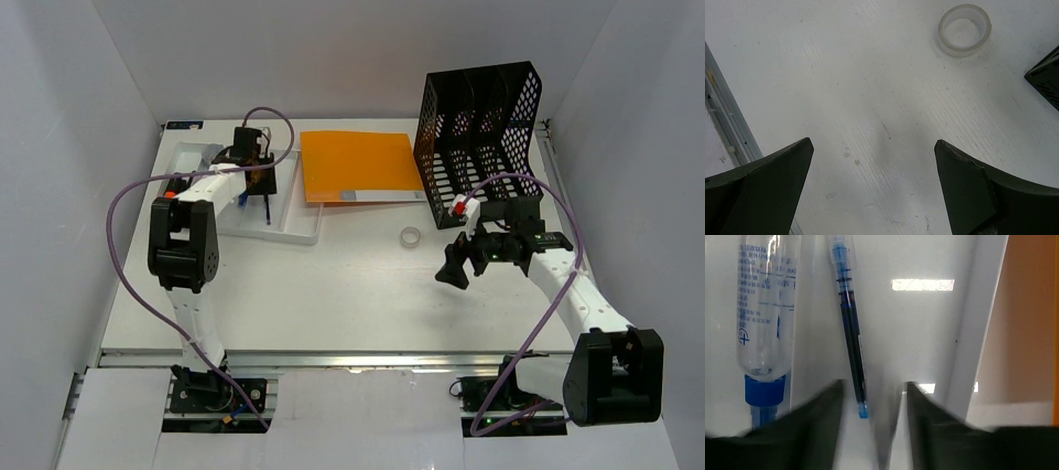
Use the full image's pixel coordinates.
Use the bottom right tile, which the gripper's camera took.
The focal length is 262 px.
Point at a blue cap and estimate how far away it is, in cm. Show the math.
Location: (765, 390)
Edge pixels: (746, 401), (781, 401)
Apparent size = 781 - 746 = 35 px
True size: about 2.0 cm
Distance from the camera = focal length * true size / apparent size = 262 * 2.0 / 35 = 15.0 cm
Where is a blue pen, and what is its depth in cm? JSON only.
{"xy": [850, 328], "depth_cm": 16.1}
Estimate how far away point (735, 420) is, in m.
0.18
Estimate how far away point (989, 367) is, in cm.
18.3
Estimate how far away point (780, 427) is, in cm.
8.0
